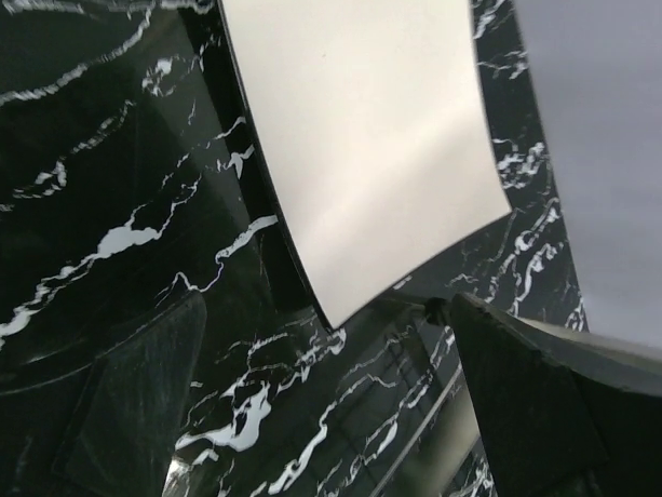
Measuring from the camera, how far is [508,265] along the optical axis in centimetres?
42.0

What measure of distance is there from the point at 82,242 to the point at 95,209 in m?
0.02

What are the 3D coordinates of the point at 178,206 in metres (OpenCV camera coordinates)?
(-0.077, -0.021, 0.212)

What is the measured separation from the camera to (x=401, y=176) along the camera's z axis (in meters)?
0.29

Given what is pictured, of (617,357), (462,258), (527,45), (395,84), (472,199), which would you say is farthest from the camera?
(527,45)

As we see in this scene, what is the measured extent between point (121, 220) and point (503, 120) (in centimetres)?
34.7

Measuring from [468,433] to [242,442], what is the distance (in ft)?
0.80

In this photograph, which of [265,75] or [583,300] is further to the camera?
[583,300]

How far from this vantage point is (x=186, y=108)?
21.1cm

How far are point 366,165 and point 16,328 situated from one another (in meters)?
0.20

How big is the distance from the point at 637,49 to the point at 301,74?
0.31 meters

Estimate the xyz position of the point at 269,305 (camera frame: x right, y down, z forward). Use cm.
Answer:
(-3.6, 3.3, 24.9)

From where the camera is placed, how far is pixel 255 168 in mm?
237

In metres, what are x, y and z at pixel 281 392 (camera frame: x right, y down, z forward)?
(-0.031, 0.089, 0.258)

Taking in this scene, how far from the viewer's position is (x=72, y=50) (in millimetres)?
180

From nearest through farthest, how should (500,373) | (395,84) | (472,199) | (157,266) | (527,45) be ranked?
(500,373)
(157,266)
(395,84)
(472,199)
(527,45)

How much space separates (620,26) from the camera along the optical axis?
34.9 centimetres

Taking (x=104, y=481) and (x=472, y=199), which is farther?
(x=472, y=199)

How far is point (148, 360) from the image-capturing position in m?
0.10

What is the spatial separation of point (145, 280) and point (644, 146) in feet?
1.45

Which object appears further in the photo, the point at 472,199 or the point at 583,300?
the point at 583,300

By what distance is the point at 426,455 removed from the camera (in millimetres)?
356

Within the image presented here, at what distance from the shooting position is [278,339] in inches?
10.03
